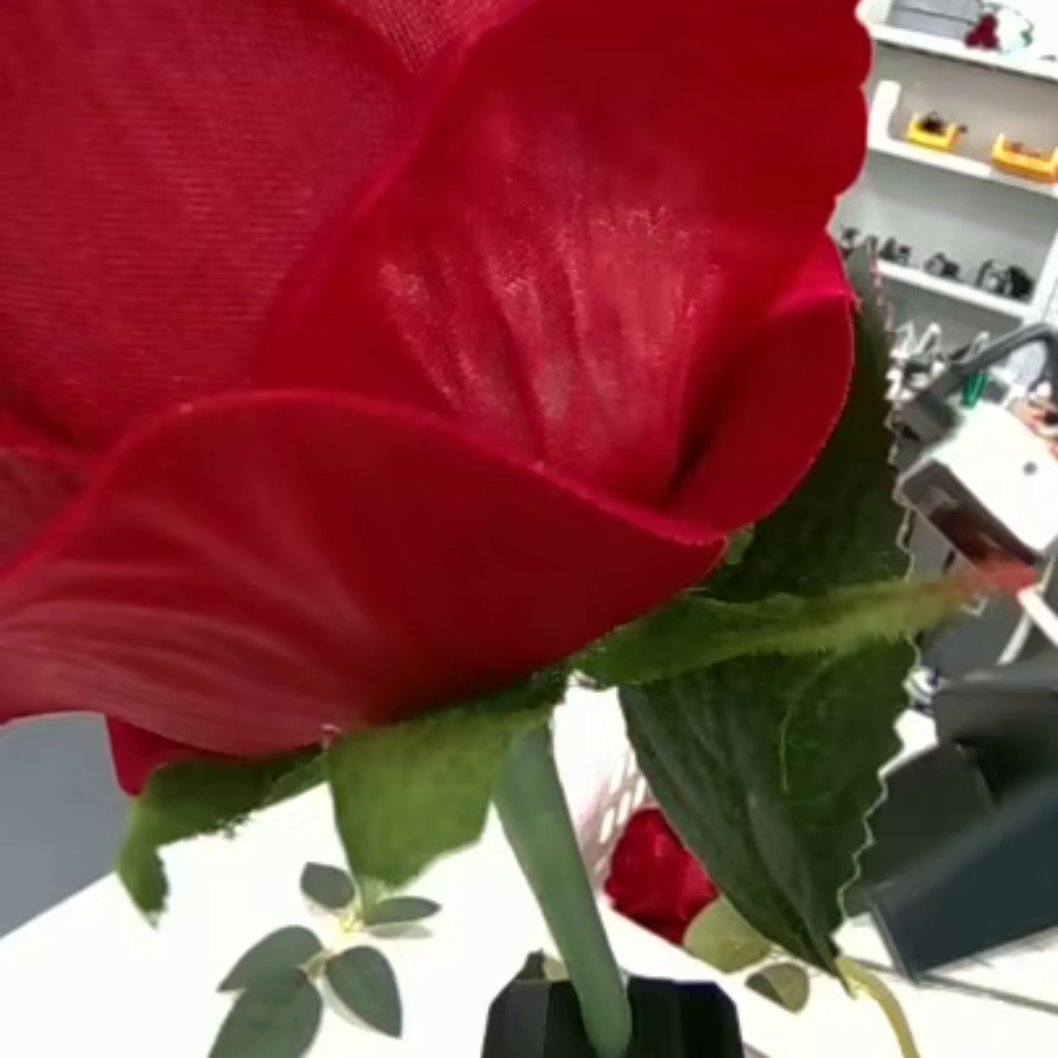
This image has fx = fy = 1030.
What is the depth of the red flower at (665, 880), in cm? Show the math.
Actual size ≈ 6.4 cm
Edges: (617, 844), (702, 909)
Size in the image = √((702 - 617)² + (909 - 844)²) = 107 px
Distance = focal length · actual size / size in the image = 1030 · 6.4 / 107 = 61.6 cm
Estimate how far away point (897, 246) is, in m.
5.45
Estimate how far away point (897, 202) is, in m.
5.45
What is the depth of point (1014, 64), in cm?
522.5
